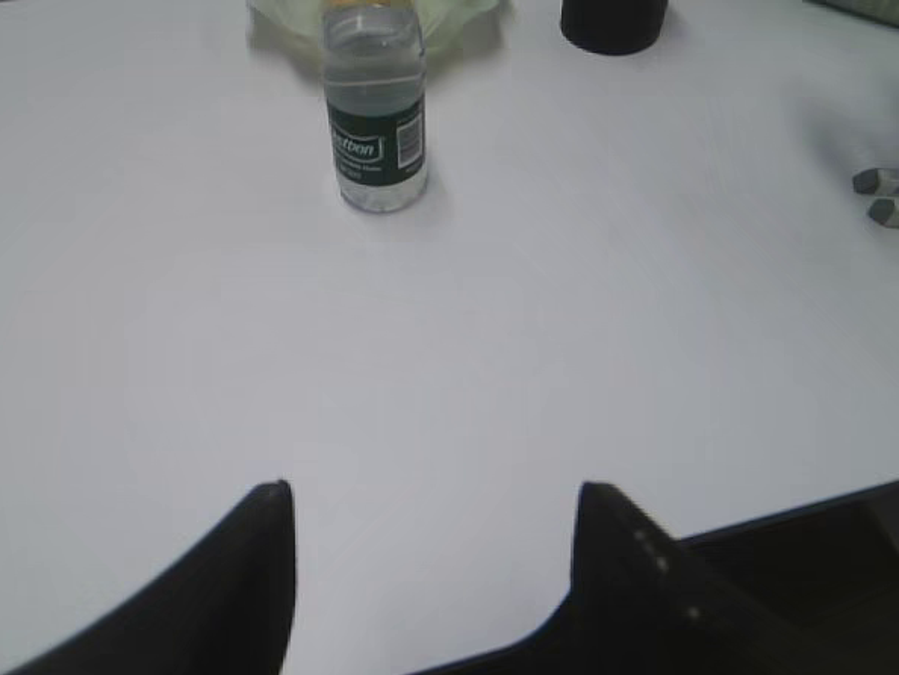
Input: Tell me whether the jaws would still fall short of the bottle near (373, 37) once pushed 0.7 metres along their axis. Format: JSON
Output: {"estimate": false}
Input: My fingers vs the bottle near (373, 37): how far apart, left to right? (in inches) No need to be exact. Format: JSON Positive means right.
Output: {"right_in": -1}
